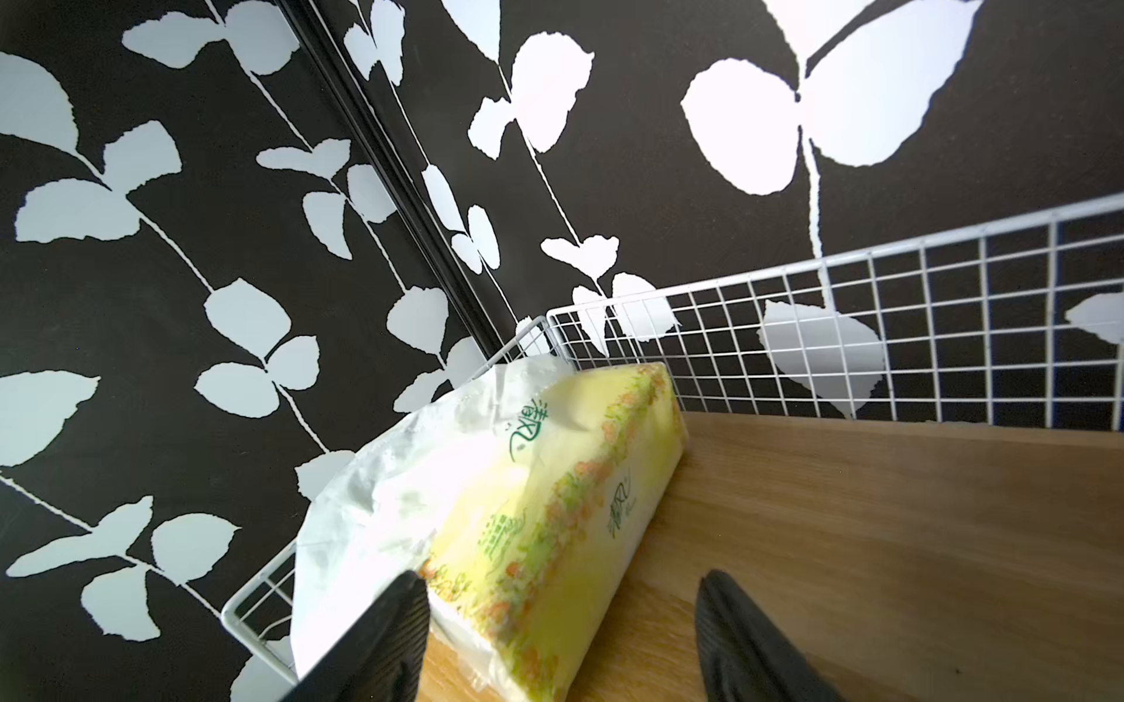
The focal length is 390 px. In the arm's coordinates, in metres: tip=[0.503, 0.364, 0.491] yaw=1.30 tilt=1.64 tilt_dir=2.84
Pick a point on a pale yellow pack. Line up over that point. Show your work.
Pale yellow pack: pixel (547, 487)
Going straight down, the gripper lands: below the image
Error right in the image ≈ -0.005 m
Error up in the image ≈ 0.038 m
Image right, in the arm's axes = (cos(yaw), sin(yaw)) = (cos(1.30), sin(1.30)) = (0.267, 0.964)
Image up, in the arm's axes = (-sin(yaw), cos(yaw)) = (-0.964, 0.267)
Move = error right · image right + error up · image up = -0.005 · (0.267, 0.964) + 0.038 · (-0.964, 0.267) = (-0.038, 0.005) m
Goal = tip + move = (0.503, 0.364) + (-0.038, 0.005) = (0.465, 0.369) m
Distance to move = √((-0.038)² + 0.005²) = 0.038 m
Already lined up (within 0.02 m)? 0.038 ≥ 0.02, so no
